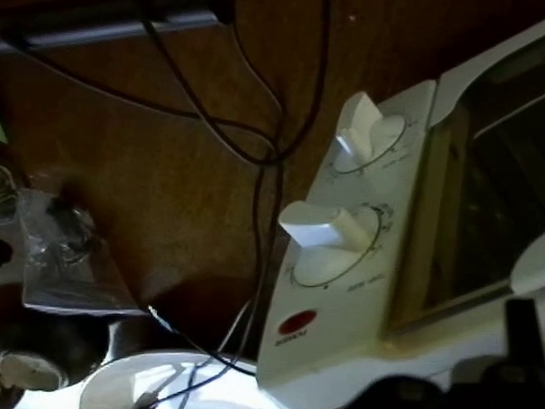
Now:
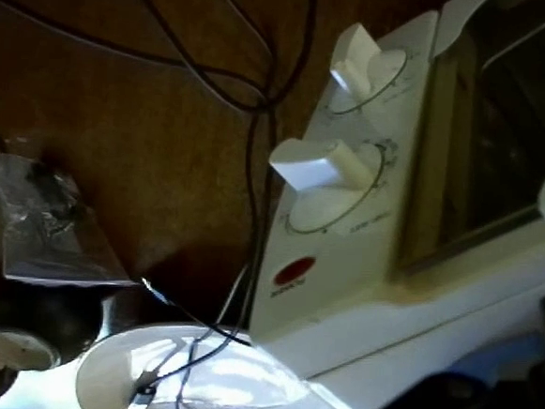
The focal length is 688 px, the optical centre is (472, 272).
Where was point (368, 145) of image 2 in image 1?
[366, 209]
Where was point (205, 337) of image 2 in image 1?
[206, 364]
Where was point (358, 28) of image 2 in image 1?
[362, 96]
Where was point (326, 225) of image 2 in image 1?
[327, 281]
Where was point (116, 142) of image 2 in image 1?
[133, 181]
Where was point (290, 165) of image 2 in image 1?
[296, 226]
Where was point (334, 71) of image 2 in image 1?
[339, 136]
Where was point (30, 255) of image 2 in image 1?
[47, 285]
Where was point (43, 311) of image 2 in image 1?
[55, 336]
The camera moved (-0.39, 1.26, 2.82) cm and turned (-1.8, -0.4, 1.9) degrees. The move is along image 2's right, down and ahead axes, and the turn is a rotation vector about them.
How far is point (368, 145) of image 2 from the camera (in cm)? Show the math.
Same point in image 1: (366, 209)
Lens distortion: small
With the camera's turn undone = (366, 209) rotated by (1.8, 0.4, -1.9) degrees = (368, 191)
Parallax in y = 191 - 145 = 46 px
Pixels from centre = 191 - 272 = -81 px
Depth = (focal length · move down - pixels from centre · move ahead) / parallax = (688 · 1.26 - (-81) · 2.82) / 46 = (866.88 - (-228.42)) / 46 = 1095.3 / 46 = 23.8 cm
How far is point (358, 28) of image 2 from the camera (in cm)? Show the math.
Same point in image 1: (362, 96)
Lens distortion: small
With the camera's turn undone = (362, 96) rotated by (1.8, 0.4, -1.9) degrees = (360, 77)
Parallax in y = 77 - 28 = 49 px
Pixels from centre = 77 - 272 = -195 px
Depth = (focal length · move down - pixels from centre · move ahead) / parallax = (688 · 1.26 - (-195) · 2.82) / 49 = (866.88 - (-549.9)) / 49 = 1416.78 / 49 = 28.9 cm
